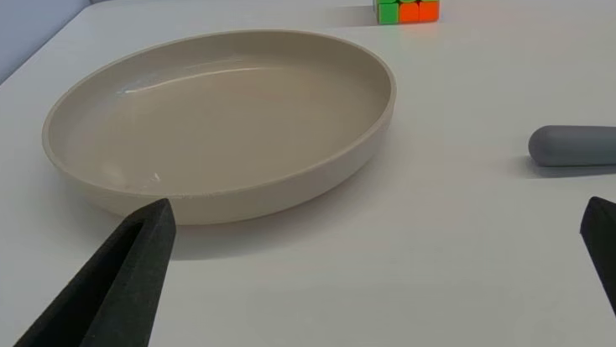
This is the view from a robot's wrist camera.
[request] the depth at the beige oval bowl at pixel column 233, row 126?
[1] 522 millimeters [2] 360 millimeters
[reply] 2
